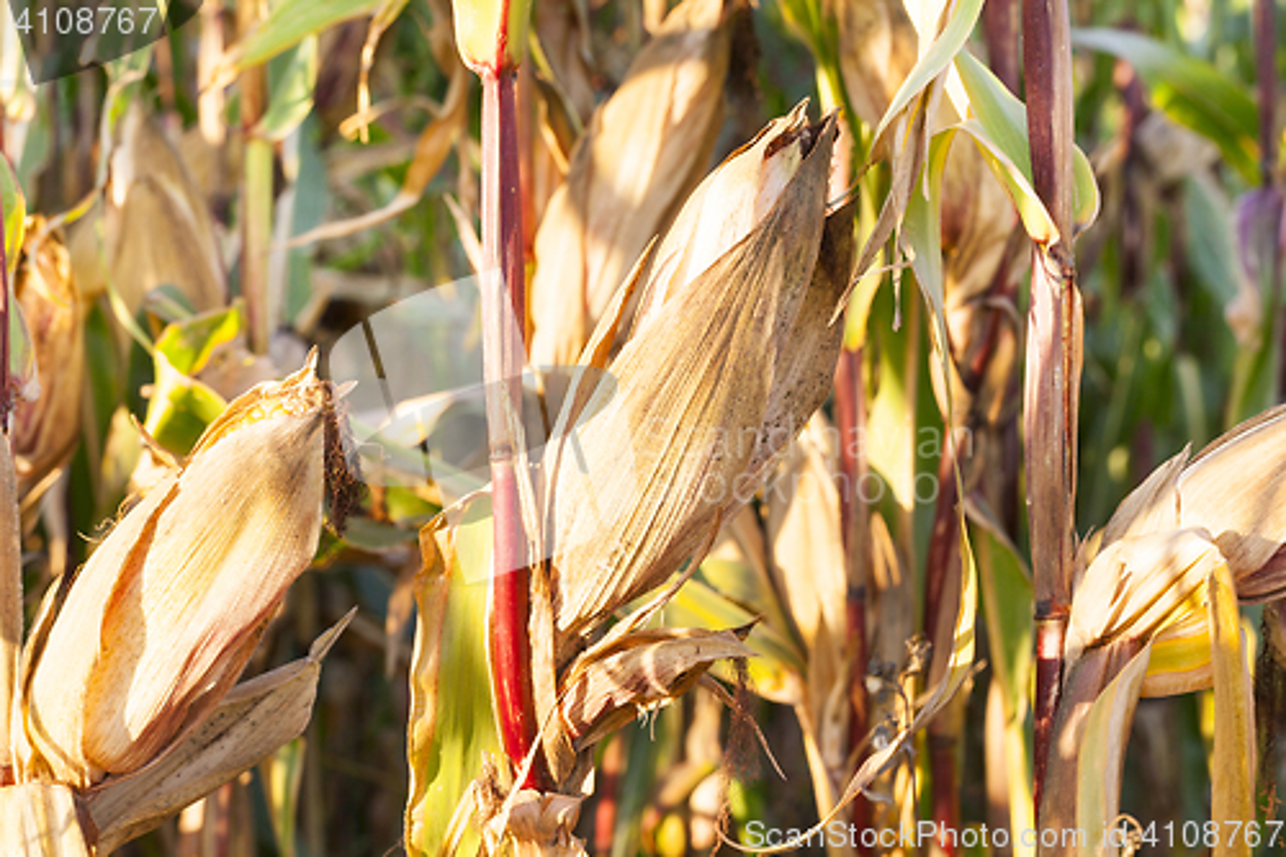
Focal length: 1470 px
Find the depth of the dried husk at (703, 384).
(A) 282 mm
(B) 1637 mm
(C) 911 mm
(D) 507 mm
(D)

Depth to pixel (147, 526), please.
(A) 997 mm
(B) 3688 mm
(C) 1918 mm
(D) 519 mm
(D)

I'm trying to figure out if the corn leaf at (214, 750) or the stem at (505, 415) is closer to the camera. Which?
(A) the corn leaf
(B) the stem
(B)

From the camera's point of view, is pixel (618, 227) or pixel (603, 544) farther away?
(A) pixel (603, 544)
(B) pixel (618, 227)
(B)

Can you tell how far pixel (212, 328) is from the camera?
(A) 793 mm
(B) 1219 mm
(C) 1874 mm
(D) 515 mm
(A)

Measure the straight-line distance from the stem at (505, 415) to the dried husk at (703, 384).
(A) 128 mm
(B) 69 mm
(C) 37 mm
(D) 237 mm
(B)

